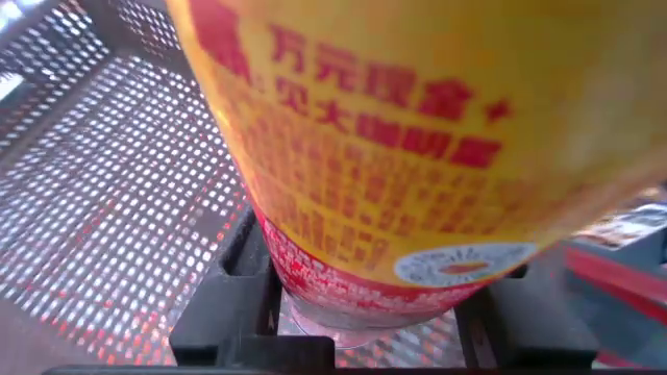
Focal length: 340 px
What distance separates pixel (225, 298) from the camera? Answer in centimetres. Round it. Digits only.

7

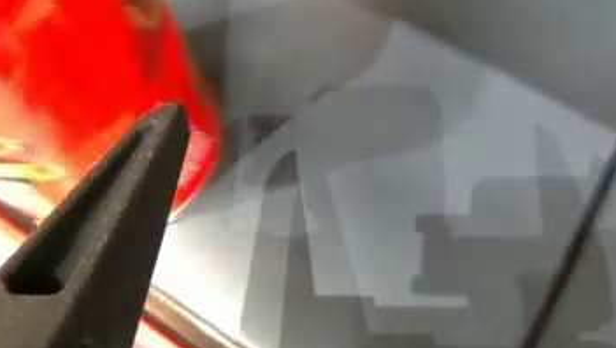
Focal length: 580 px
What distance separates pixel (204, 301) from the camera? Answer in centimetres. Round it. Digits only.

19

